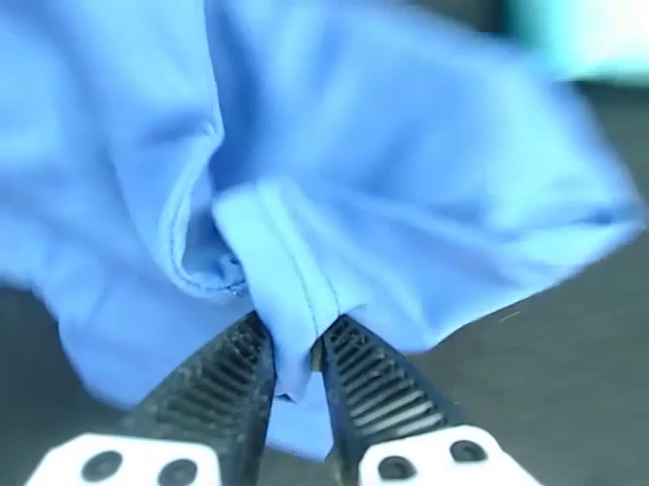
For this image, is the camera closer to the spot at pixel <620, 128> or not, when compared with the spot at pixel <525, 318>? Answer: yes
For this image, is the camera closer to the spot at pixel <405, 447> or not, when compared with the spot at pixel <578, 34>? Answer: yes
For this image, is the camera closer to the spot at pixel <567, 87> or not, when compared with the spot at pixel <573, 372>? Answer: yes
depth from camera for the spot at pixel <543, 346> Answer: around 19.3 cm
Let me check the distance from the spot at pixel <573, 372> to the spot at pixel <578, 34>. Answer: around 13.8 cm
